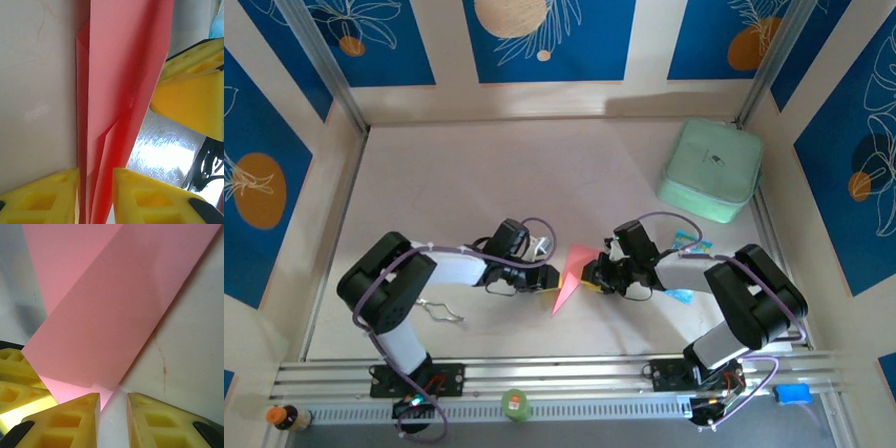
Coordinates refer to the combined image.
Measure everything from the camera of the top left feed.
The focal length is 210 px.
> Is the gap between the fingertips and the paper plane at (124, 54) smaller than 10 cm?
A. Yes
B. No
A
